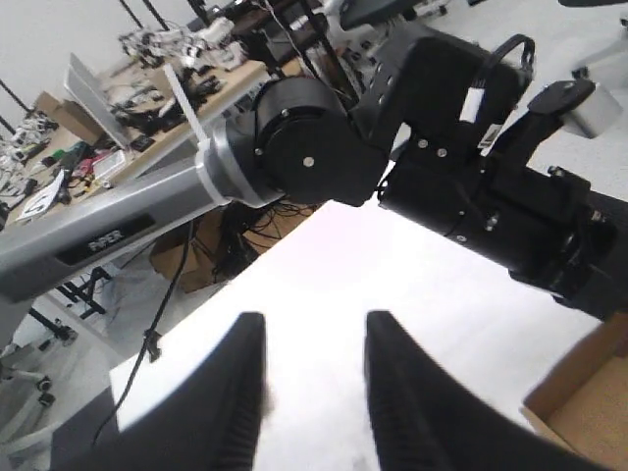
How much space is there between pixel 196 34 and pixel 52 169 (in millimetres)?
1034

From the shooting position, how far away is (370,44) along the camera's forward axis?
332.6cm

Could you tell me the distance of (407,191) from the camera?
30.4cm

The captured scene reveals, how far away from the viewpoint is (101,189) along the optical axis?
5.722 ft

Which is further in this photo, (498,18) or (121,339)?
(498,18)

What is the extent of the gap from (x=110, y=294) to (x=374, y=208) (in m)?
2.457

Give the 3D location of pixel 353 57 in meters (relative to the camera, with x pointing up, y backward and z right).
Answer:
(1.070, -3.285, 0.265)

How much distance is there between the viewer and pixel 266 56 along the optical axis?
1998mm

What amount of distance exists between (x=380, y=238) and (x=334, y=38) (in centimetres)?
207.7

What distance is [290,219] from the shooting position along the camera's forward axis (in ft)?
6.847

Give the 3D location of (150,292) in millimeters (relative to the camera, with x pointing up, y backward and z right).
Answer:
(-422, -2567, -877)

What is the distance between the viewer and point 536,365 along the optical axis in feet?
1.492

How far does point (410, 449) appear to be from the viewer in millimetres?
76

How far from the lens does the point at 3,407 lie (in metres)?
2.422

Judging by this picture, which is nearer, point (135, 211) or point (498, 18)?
point (135, 211)

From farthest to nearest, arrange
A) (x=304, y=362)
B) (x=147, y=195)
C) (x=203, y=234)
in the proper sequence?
1. (x=203, y=234)
2. (x=304, y=362)
3. (x=147, y=195)

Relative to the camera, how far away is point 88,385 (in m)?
2.216

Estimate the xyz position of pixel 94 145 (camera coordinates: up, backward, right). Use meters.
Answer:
(0.302, -2.138, -0.976)

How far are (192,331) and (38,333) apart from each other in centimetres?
254.3

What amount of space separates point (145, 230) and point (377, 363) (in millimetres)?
274

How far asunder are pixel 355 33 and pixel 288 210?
3.506 ft

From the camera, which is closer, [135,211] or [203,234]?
[135,211]

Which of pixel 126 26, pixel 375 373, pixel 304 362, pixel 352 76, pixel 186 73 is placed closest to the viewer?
pixel 375 373
